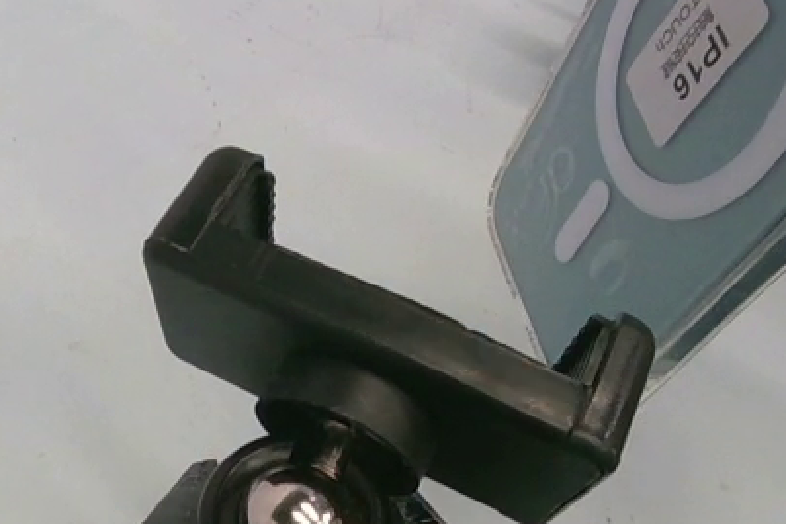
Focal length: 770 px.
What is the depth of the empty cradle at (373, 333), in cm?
11.0
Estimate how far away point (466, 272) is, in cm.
37.2
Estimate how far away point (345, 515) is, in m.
0.106
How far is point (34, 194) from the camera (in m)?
0.394
